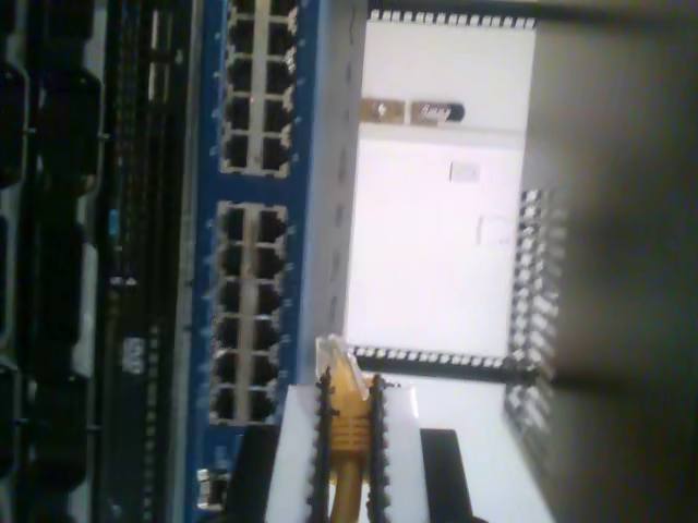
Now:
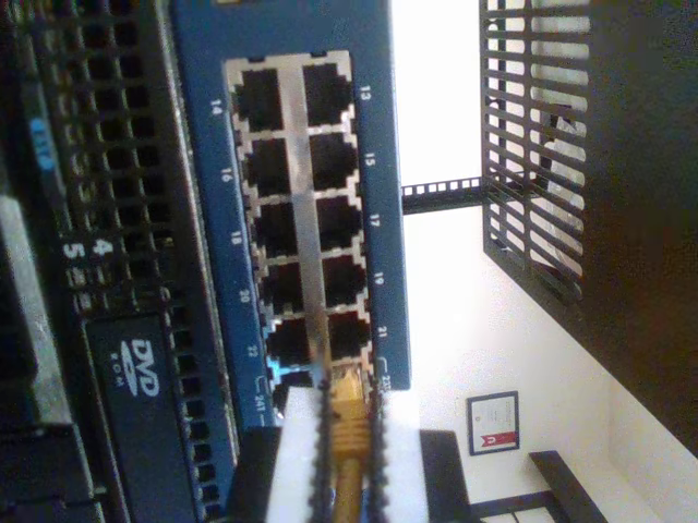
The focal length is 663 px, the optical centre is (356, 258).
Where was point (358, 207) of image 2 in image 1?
[278, 293]
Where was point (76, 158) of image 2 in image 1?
[129, 234]
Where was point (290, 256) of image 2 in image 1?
[235, 314]
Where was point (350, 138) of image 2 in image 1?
[278, 253]
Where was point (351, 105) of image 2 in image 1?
[282, 235]
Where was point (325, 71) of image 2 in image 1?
[270, 215]
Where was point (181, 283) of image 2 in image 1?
[166, 311]
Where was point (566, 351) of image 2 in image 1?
out of view
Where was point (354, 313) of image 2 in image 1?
[266, 357]
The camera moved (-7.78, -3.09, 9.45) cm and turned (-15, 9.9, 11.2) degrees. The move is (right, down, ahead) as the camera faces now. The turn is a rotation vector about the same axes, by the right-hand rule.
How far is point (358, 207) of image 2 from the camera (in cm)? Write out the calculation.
Same point in image 1: (278, 293)
Lens distortion: small
Corrected for the turn = (278, 293) rotated by (15, -9.9, -11.2) degrees = (147, 143)
Parallax in x = 147 - 358 = -211 px
Pixels from centre = 147 - 356 = -209 px
Depth = (focal length × move right - pixels from centre × move ahead) / parallax = (663 × (-7.78) - (-209) × 9.45) / (-211) = (-5158.14 - (-1975.05)) / (-211) = -3183.09 / (-211) = 15.1 cm
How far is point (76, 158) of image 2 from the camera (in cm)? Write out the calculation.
Same point in image 1: (129, 234)
Lens distortion: small
Corrected for the turn = (129, 234) rotated by (15, -9.9, -11.2) degrees = (-39, 109)
Parallax in x = -39 - 76 = -115 px
Pixels from centre = -39 - 356 = -395 px
Depth = (focal length × move right - pixels from centre × move ahead) / parallax = (663 × (-7.78) - (-395) × 9.45) / (-115) = (-5158.14 - (-3732.75)) / (-115) = -1425.39 / (-115) = 12.4 cm
